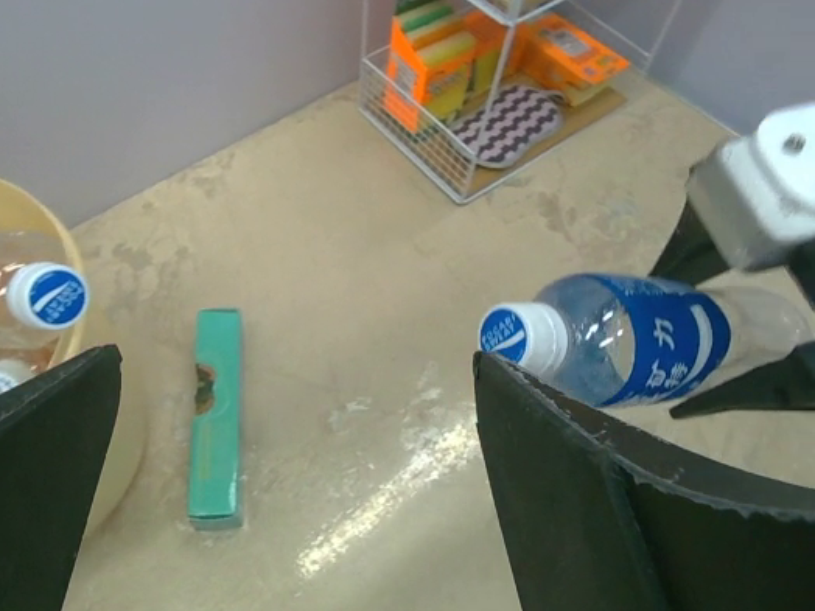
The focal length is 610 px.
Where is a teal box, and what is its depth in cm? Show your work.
Location: (215, 440)
Edges: (215, 310), (215, 529)
Apparent size = 529 - 310 = 219 px
Actual size ≈ 19.1 cm
Distance from the camera = focal length * actual size / apparent size = 610 * 19.1 / 219 = 53.2 cm
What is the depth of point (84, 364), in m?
0.127
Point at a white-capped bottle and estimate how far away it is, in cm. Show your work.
Location: (605, 339)
Edges: (645, 279), (645, 401)
Apparent size = 401 - 279 = 122 px
Actual size ≈ 5.4 cm
Distance from the camera = focal length * actual size / apparent size = 610 * 5.4 / 122 = 27.0 cm
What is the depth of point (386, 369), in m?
0.597
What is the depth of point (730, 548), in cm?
5.4
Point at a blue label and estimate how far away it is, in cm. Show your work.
Location: (682, 331)
Edges: (657, 281), (670, 398)
Apparent size = sqrt((670 - 657)^2 + (398 - 281)^2) = 118 px
Actual size ≈ 5.3 cm
Distance from the camera = focal length * actual size / apparent size = 610 * 5.3 / 118 = 27.4 cm
